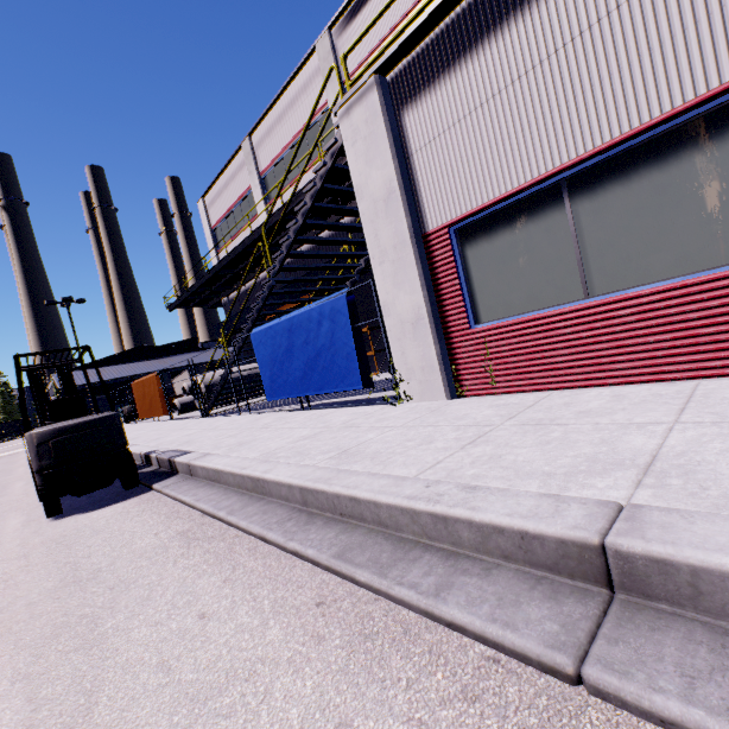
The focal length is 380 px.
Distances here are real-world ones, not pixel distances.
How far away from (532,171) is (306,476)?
4.30m

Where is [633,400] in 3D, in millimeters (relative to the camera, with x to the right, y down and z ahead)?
(2280, 308, 3202)

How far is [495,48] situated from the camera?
459 centimetres

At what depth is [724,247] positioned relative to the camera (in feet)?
11.7

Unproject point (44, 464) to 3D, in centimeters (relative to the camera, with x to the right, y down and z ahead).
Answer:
(-401, 126, 477)

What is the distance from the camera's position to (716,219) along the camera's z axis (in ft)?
11.7

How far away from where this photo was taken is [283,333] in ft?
29.2

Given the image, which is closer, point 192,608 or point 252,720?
point 252,720

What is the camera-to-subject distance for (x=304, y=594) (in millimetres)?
2008

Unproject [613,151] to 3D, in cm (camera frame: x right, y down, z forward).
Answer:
(261, -223, 399)

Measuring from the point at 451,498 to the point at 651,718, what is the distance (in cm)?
112

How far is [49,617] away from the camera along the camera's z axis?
7.84 feet

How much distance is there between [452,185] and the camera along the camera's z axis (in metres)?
5.32

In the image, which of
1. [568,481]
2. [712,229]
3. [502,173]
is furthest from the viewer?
[502,173]

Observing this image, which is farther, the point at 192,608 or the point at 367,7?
the point at 367,7

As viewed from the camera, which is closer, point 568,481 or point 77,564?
point 568,481

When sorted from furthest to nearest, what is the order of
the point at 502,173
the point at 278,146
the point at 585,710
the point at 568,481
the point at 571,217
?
the point at 278,146 → the point at 502,173 → the point at 571,217 → the point at 568,481 → the point at 585,710

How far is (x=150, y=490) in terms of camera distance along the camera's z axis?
5212 mm

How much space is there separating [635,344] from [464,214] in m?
2.69

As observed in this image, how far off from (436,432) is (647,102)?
3788mm

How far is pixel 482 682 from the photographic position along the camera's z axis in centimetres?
127

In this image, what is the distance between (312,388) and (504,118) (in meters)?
5.93

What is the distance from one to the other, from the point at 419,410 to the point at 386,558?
3113mm
